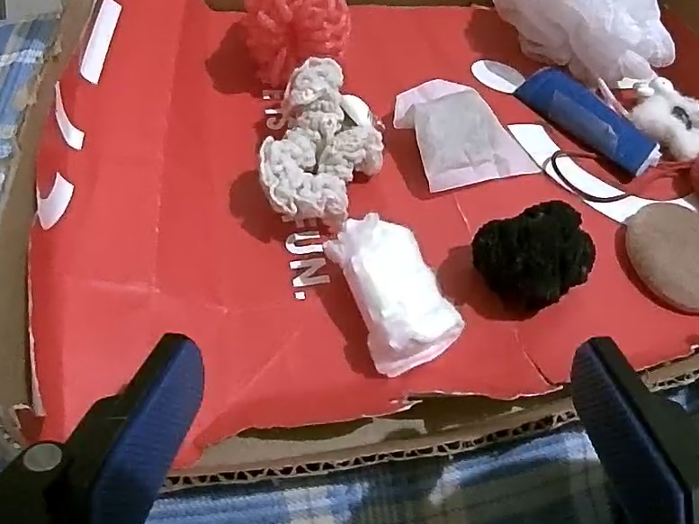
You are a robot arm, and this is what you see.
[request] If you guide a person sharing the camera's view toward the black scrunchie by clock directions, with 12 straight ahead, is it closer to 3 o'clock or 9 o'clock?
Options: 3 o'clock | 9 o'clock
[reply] 3 o'clock
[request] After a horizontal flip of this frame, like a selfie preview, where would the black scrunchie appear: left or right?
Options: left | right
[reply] left
